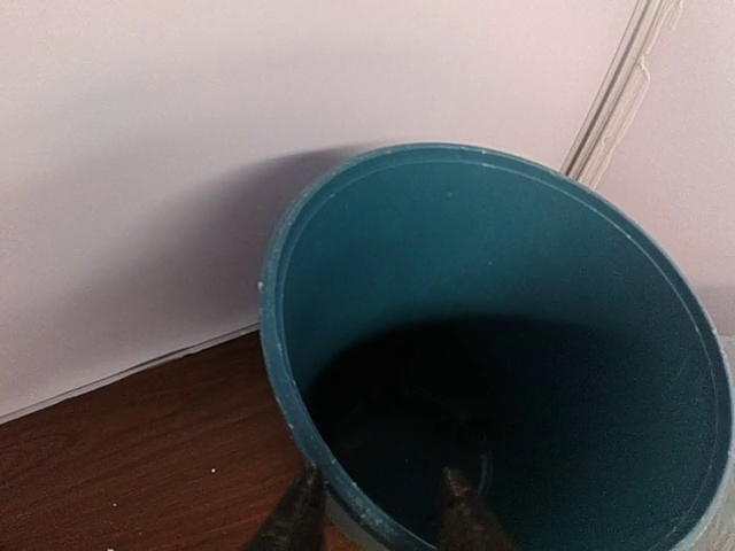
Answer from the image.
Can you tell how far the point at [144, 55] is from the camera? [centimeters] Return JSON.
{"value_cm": 18.2}
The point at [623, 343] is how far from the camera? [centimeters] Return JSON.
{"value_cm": 22.4}
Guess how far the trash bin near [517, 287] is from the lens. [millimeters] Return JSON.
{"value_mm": 280}
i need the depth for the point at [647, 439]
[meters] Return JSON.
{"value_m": 0.181}
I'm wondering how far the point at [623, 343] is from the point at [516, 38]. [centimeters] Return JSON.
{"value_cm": 32.2}
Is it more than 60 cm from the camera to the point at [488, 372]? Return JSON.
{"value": false}
